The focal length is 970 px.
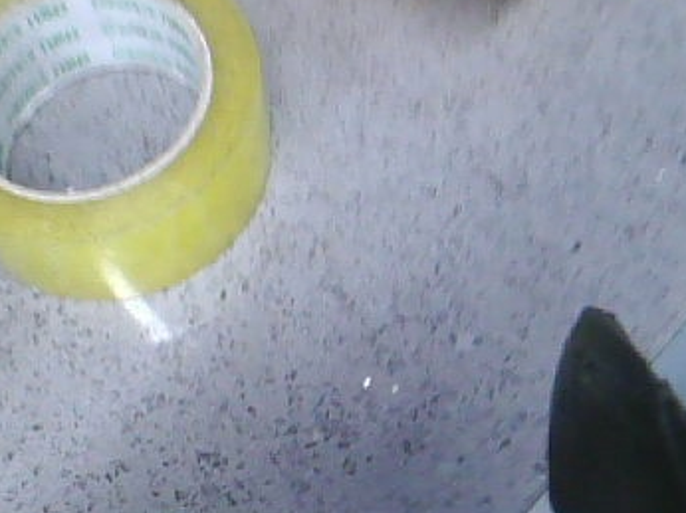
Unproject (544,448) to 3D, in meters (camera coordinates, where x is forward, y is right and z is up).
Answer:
(0.295, 0.059, -0.056)

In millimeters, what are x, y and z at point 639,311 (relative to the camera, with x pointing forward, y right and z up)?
(311, 92, -17)

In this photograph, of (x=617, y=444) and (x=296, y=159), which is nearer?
(x=617, y=444)

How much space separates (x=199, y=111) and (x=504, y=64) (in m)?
0.120

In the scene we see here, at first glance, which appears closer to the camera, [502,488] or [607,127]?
[502,488]

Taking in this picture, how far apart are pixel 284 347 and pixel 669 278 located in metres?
0.123

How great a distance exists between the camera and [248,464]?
0.295 metres

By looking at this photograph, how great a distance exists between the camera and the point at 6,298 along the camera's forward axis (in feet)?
1.043

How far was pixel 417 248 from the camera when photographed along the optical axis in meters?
0.321

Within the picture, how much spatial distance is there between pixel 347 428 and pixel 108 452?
0.073m

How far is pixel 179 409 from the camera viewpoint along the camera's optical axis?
302 millimetres

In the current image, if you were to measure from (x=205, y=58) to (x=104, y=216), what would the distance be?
0.197ft

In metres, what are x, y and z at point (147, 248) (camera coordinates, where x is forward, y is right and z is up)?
(0.286, -0.058, 0.002)

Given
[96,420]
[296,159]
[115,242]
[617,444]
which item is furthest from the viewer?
[296,159]

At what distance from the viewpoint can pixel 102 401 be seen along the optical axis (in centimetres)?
30.3

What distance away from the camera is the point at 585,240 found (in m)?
0.320

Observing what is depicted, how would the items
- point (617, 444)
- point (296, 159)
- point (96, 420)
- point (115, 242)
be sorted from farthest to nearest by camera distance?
point (296, 159)
point (96, 420)
point (115, 242)
point (617, 444)

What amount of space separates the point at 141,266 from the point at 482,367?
109mm

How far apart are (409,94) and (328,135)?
33 millimetres

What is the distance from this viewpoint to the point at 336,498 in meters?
0.290

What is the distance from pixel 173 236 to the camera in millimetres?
289

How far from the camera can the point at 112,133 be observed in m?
0.343
